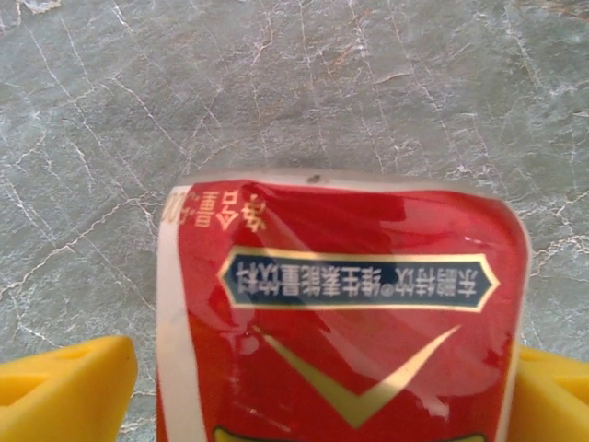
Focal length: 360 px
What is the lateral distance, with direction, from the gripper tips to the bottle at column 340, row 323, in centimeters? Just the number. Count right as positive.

0.6

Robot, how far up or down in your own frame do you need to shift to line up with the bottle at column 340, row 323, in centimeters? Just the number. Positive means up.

3.8

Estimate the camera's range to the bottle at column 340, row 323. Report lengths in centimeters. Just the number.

5.0

